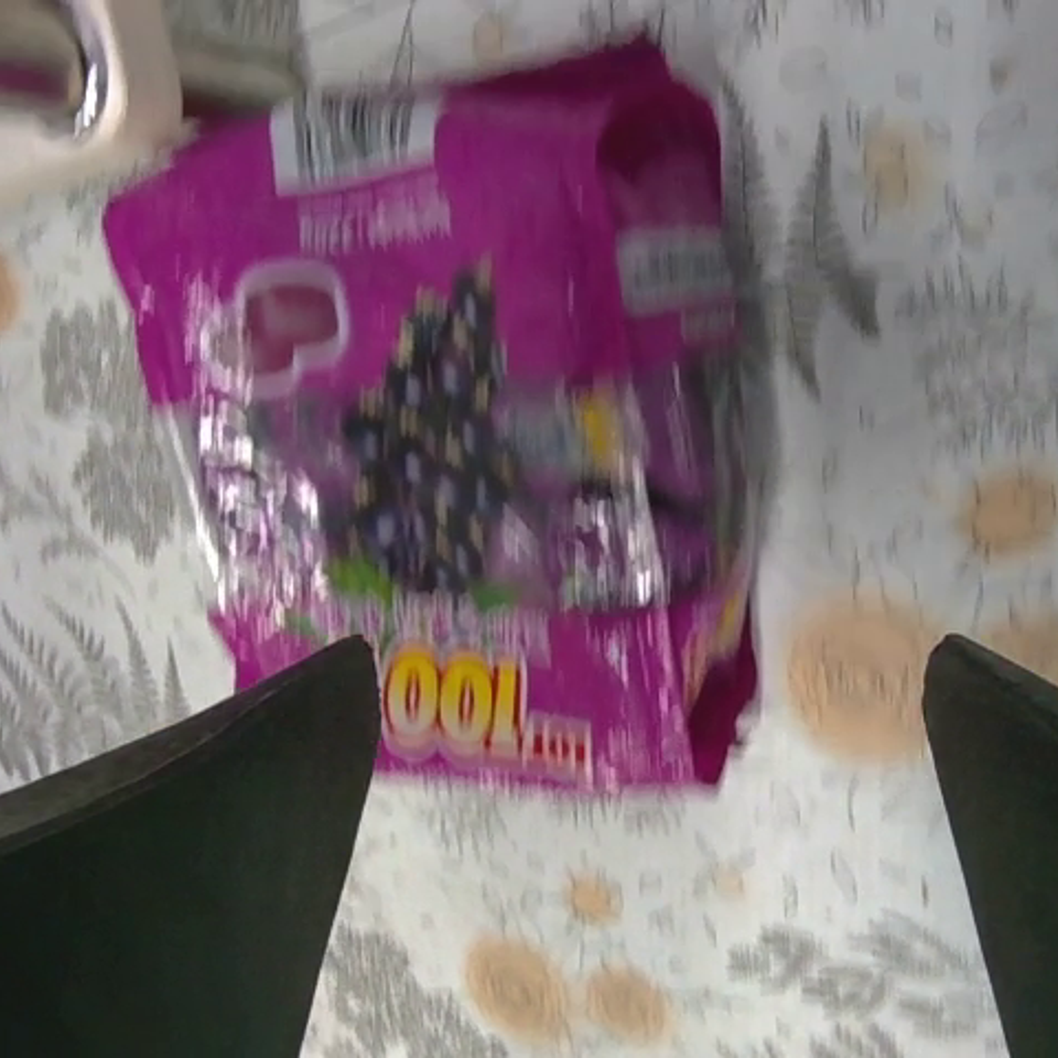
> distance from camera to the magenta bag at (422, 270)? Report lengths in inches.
About 7.7 in
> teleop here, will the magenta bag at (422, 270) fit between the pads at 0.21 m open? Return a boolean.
True
